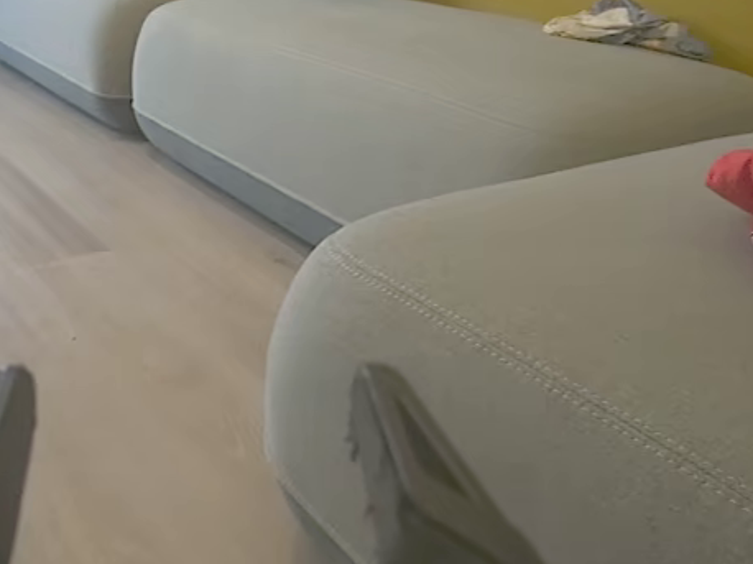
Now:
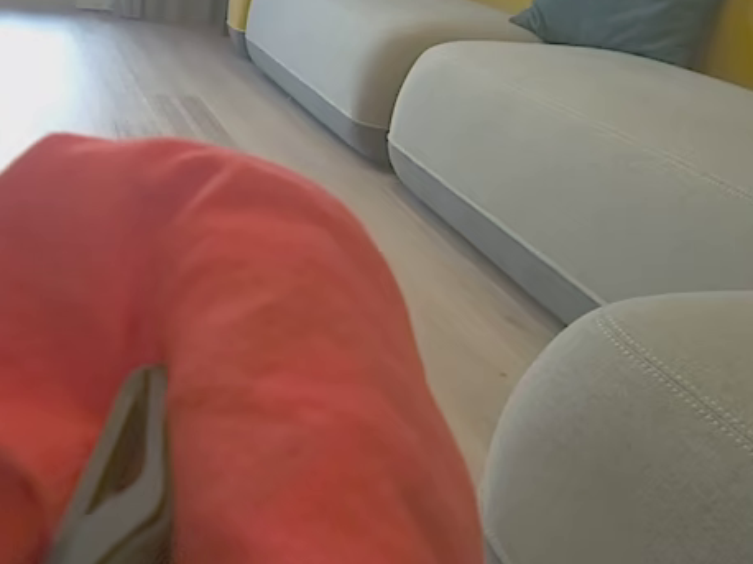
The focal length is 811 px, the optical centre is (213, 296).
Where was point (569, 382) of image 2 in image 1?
[314, 312]
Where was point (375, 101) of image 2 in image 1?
[114, 71]
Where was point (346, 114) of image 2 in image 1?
[88, 89]
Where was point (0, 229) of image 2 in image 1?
moved
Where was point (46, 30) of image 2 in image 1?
out of view
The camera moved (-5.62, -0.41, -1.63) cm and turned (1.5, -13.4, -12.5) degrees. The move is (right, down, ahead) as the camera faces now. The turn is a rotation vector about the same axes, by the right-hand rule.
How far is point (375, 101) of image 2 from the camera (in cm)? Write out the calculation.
Same point in image 1: (114, 71)
Lens distortion: small
With the camera's turn undone = (114, 71) rotated by (-1.5, 13.4, 12.5) degrees = (352, 97)
Shift in x = 352 - 375 = -23 px
Pixels from centre = 352 - 213 = 139 px
Depth = (focal length * move right - pixels from centre * move ahead) / shift = (811 * (-5.62) - 139 * (-1.63)) / (-23) = (-4557.82 - (-226.57)) / (-23) = -4331.25 / (-23) = 188.3 cm
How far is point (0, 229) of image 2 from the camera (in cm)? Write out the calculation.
Same point in image 1: it moved, so can't triangulate
Estimated depth ~ 11.7 cm
